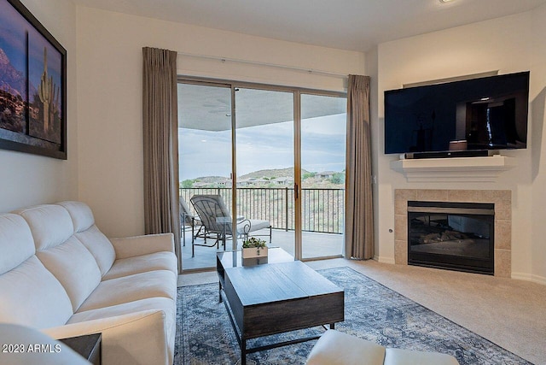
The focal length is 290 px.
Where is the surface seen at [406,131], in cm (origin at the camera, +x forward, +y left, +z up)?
(357, -166, 64)

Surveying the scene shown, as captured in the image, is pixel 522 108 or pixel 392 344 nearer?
pixel 392 344

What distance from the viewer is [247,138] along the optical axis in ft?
12.4

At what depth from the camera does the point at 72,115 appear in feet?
9.45

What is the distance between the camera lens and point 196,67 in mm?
3422

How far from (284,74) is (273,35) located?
49cm

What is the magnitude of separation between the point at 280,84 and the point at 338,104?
3.17 ft

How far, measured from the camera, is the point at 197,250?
371 cm

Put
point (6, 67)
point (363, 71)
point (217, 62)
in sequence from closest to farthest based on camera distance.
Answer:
point (6, 67) < point (217, 62) < point (363, 71)

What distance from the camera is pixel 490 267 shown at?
11.0 ft

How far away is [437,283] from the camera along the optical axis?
10.1 feet

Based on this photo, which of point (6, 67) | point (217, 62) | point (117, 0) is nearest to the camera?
point (6, 67)

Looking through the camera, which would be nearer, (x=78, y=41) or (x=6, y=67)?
(x=6, y=67)

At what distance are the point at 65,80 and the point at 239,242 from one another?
8.33 ft

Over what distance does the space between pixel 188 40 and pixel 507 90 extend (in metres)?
3.58

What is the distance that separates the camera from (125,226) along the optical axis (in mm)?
3186

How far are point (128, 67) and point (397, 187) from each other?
3562 millimetres

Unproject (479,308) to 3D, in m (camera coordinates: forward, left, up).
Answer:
(2.46, -1.77, -1.08)

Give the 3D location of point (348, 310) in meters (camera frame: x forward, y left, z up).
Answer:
(2.43, -0.64, -1.08)

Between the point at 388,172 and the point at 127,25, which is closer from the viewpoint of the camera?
the point at 127,25

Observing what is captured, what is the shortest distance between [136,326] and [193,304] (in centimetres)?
150

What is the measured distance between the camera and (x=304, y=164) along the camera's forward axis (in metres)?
4.07

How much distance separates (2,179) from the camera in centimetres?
176
